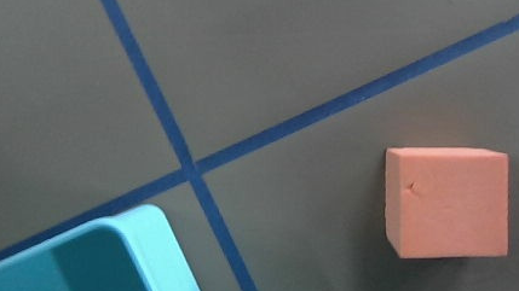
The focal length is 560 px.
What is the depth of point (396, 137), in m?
0.384
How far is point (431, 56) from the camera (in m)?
0.381
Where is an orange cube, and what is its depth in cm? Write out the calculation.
Pixel: (445, 192)
Edge pixels: (447, 147), (447, 256)
Size in the image = 256 − 147 = 109 px
Actual size ≈ 6.3 cm
Distance from the camera = focal length × actual size ÷ size in the image = 560 × 6.3 ÷ 109 = 32.4 cm
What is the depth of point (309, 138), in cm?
38.3
